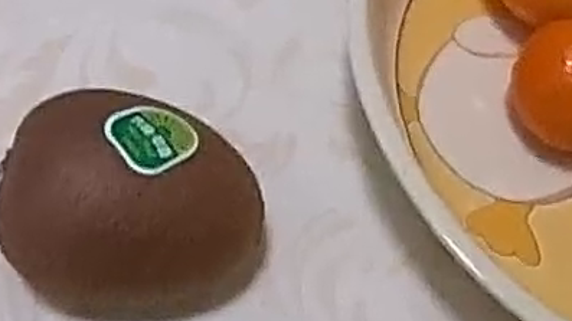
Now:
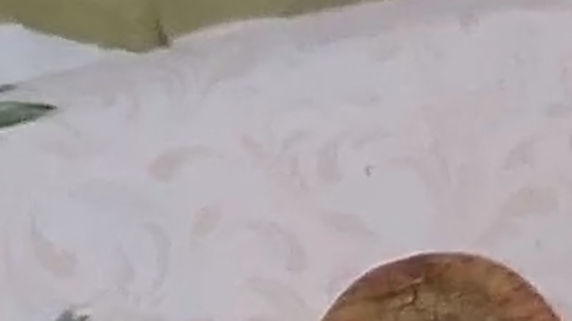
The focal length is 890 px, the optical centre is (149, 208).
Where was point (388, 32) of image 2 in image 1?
out of view
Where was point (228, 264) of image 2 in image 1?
out of view
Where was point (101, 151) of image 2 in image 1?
out of view
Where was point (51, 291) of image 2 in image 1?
out of view
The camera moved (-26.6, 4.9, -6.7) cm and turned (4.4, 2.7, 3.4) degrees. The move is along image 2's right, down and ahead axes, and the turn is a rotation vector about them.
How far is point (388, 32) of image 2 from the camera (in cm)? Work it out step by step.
Same point in image 1: out of view, so can't triangulate
Depth ~ 32.6 cm
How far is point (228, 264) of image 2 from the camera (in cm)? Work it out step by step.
Same point in image 1: out of view, so can't triangulate
Depth ~ 26.8 cm
